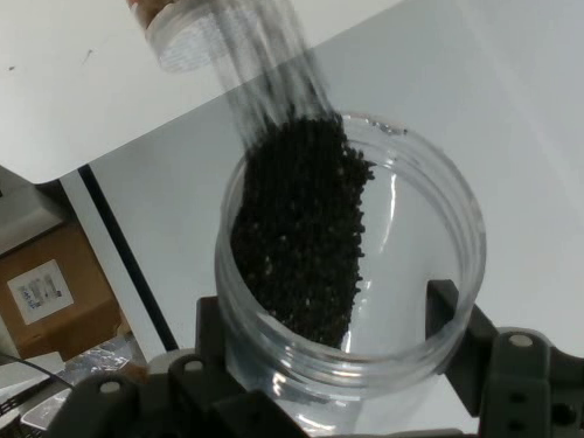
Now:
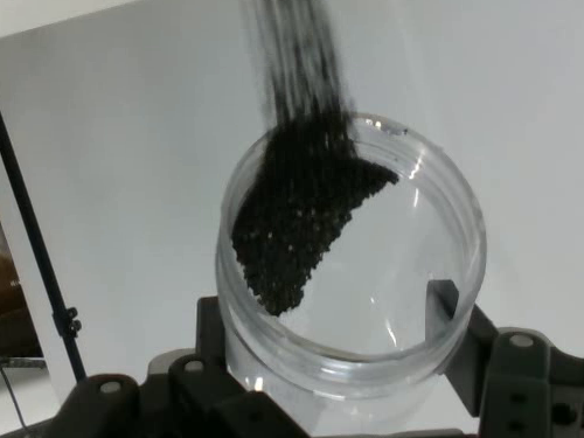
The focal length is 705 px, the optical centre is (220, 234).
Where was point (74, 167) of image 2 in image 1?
[192, 264]
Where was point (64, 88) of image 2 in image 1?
[172, 190]
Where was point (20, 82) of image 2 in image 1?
[131, 193]
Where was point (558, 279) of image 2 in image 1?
out of view
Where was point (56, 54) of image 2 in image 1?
[160, 160]
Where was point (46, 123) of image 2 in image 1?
[160, 227]
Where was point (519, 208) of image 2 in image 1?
out of view
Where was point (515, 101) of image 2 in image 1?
out of view
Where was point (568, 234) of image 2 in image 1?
out of view
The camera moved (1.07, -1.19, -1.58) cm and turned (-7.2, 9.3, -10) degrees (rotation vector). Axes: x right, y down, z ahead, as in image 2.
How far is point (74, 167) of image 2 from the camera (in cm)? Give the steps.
Same point in image 1: (192, 264)
Lens distortion: small
With the camera's turn undone = (192, 264) rotated by (7.2, -9.3, 10) degrees = (79, 160)
Disparity in y = 160 − 167 = -7 px, too small to triangulate
Depth ≈ 118.3 cm
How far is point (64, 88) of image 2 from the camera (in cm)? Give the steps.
Same point in image 1: (172, 190)
Lens distortion: small
With the camera's turn undone = (172, 190) rotated by (7.2, -9.3, 10) degrees = (70, 80)
Disparity in y = 80 − 88 = -8 px, too small to triangulate
Depth ≈ 117.2 cm
